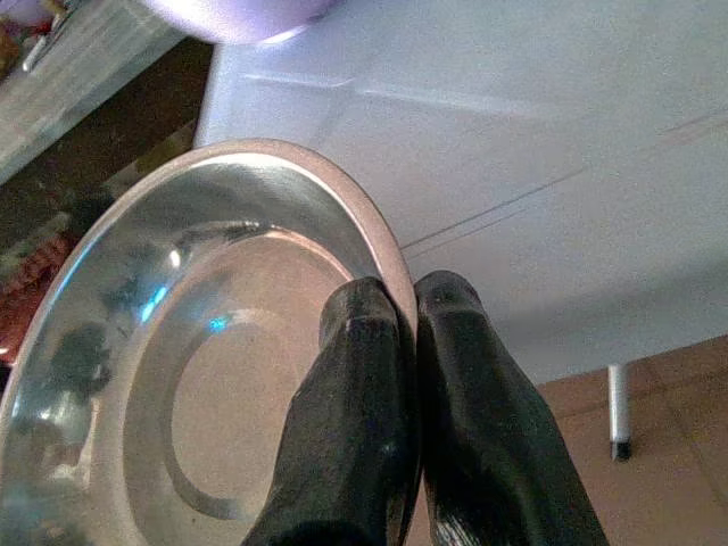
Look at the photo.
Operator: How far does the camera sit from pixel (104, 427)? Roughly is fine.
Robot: Depth: 0.17 m.
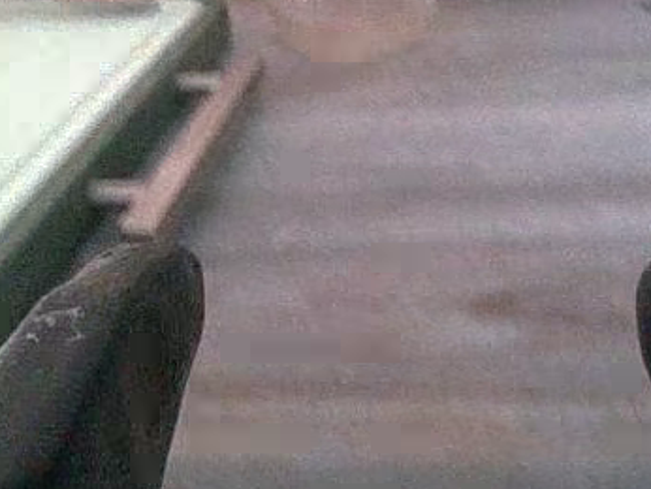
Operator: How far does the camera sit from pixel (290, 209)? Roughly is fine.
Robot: Depth: 0.26 m.
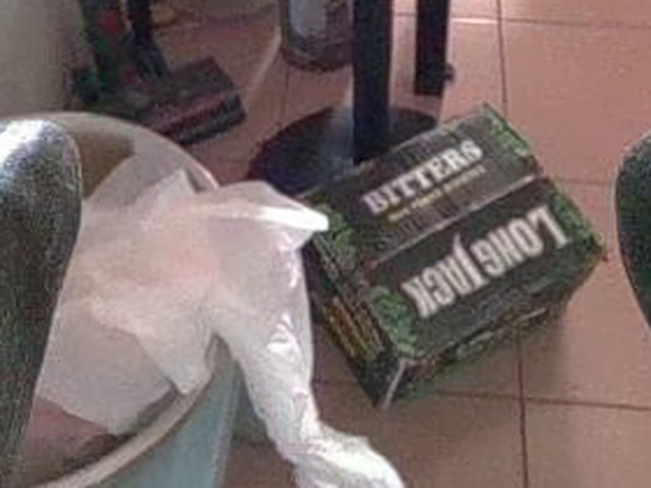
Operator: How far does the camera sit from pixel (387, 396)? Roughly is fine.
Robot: Depth: 0.89 m.
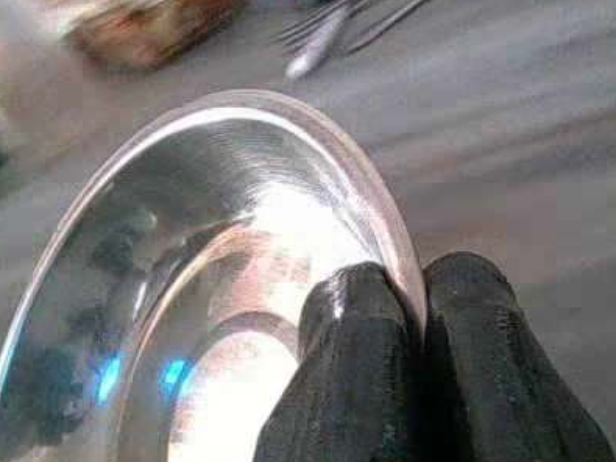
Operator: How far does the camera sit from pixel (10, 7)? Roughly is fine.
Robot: Depth: 0.43 m.
